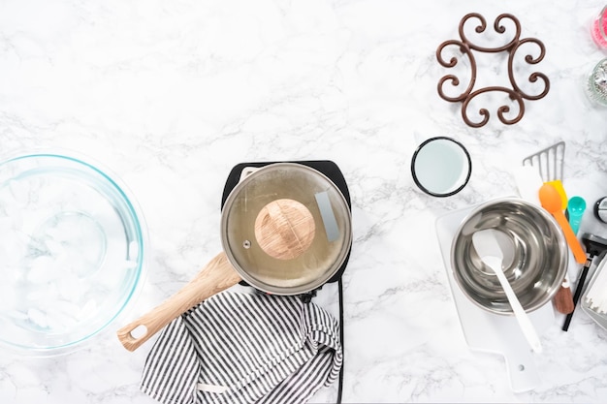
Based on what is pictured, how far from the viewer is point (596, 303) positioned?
87cm

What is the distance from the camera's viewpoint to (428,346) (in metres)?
0.91

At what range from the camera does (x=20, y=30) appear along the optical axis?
2.89 feet

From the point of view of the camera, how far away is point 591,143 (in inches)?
35.6

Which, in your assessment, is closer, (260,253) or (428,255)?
(260,253)

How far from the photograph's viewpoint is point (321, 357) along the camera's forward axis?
2.81 feet

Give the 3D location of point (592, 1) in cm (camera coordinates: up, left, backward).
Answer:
(37, -53, -90)

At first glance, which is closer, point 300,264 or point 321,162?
point 300,264

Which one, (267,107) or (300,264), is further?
(267,107)

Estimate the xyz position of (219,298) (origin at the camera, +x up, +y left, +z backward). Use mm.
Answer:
(-171, 148, -864)

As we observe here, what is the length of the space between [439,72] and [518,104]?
15cm

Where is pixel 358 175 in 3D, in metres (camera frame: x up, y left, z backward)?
(0.05, -0.10, -0.89)

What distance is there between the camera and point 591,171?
903 millimetres

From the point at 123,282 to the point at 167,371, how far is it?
0.56ft

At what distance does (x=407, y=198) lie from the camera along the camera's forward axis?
0.89 metres

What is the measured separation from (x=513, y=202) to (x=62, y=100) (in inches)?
31.1

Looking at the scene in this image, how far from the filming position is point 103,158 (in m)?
0.88

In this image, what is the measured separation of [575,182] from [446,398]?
0.47 m

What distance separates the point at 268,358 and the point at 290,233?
297mm

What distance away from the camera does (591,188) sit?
2.97 feet

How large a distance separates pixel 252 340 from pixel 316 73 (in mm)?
490
